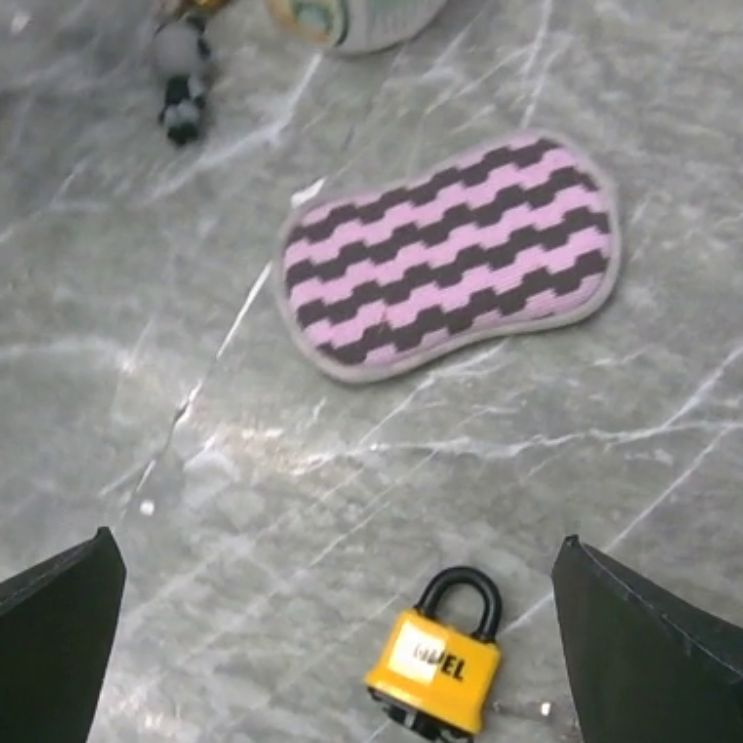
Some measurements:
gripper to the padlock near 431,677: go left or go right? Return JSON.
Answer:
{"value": "right"}
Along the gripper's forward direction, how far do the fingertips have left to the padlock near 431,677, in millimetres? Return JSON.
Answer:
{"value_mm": 47}
